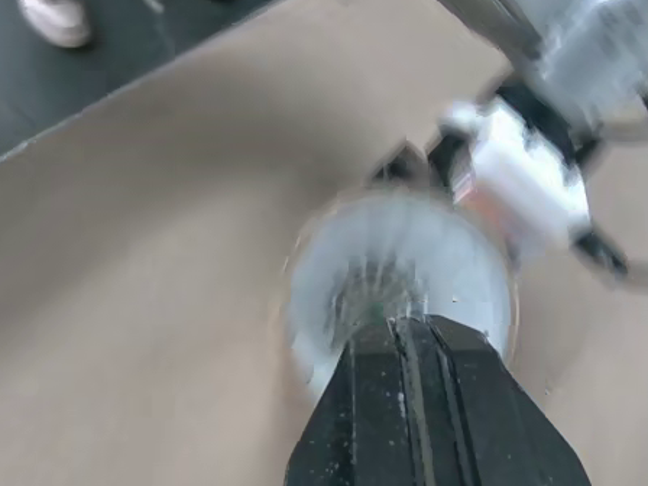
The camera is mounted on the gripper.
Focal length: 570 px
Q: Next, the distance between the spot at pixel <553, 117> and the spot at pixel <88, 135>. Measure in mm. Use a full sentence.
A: The 3D distance between the spot at pixel <553, 117> and the spot at pixel <88, 135> comes to 228 mm.
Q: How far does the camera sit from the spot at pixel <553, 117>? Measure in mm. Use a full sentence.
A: The camera sees the spot at pixel <553, 117> at a depth of 242 mm.
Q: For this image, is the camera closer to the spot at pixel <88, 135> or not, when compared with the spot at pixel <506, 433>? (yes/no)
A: No.
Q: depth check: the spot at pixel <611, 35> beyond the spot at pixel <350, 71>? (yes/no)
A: No.
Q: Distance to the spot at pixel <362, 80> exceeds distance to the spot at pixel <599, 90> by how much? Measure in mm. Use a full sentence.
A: The difference in camera distance, the spot at pixel <362, 80> minus the spot at pixel <599, 90>, is 146 mm.
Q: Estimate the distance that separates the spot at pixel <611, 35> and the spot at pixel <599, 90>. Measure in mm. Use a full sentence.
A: The spot at pixel <611, 35> and the spot at pixel <599, 90> sit about 22 mm from each other.
